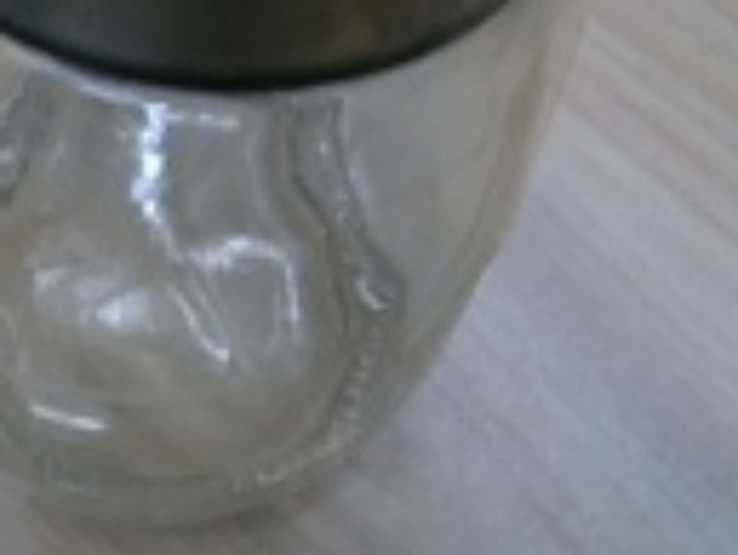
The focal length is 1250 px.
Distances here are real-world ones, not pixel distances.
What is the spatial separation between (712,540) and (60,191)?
8.7cm

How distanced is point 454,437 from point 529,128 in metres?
0.04

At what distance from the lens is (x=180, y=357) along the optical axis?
0.484 feet

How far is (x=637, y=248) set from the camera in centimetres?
16.8

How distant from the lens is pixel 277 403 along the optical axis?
14.8 centimetres

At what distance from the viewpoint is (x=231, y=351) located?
0.15 m

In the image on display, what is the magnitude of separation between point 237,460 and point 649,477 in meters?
0.05

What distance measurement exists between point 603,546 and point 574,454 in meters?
0.01

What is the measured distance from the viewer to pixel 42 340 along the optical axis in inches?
5.67

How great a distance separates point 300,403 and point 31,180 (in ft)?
0.14

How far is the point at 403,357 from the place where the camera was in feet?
0.51

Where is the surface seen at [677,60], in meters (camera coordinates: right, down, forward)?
(0.042, -0.031, 0.182)

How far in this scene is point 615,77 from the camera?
17.9 centimetres

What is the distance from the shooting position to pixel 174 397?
145 millimetres

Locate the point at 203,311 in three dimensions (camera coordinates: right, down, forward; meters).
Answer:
(-0.020, 0.004, 0.150)

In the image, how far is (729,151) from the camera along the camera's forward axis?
6.99 inches

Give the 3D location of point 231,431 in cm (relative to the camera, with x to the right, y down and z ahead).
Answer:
(-1.6, 1.8, 14.5)
